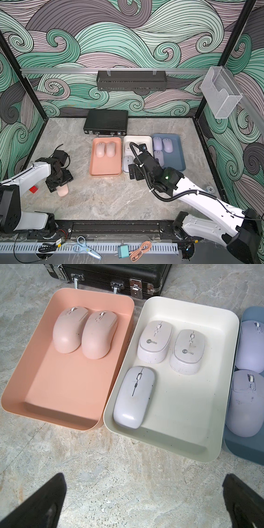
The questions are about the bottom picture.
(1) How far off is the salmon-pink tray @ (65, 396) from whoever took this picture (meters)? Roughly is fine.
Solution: Roughly 0.33 meters
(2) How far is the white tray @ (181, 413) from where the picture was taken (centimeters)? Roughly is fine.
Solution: Roughly 29 centimeters
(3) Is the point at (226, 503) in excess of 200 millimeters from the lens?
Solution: Nope
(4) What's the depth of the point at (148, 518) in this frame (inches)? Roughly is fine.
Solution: Roughly 10 inches
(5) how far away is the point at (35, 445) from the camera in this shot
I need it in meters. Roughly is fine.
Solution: Roughly 0.30 meters
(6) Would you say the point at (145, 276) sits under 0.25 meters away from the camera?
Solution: Nope
